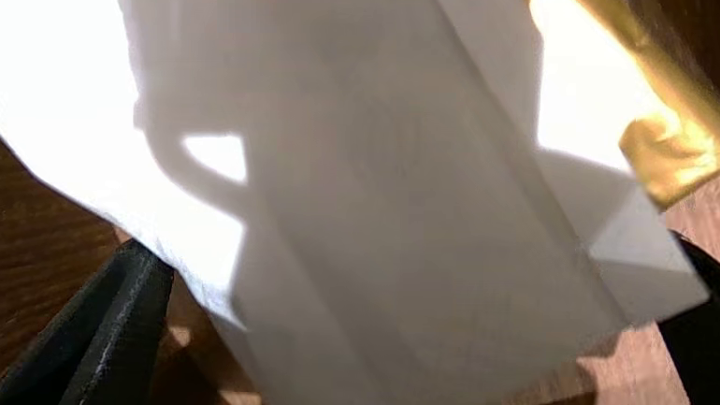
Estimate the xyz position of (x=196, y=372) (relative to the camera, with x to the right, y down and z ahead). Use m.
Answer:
(-0.053, 0.056, 0.192)

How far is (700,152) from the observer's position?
0.320ft

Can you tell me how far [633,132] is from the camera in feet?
0.314

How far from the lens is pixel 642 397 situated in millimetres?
173

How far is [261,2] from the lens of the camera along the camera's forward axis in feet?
0.292

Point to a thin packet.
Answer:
[394,195]

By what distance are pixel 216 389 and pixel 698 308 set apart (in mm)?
151

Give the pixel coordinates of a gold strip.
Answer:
(674,137)

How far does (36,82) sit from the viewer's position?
0.101 m

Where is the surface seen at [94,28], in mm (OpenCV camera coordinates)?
(-41, -27, 95)

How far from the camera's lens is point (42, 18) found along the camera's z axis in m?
0.098

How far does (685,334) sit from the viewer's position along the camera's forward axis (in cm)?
9.1

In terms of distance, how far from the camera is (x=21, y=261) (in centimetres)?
14.9

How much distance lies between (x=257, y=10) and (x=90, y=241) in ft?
0.383

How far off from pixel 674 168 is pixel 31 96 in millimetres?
106
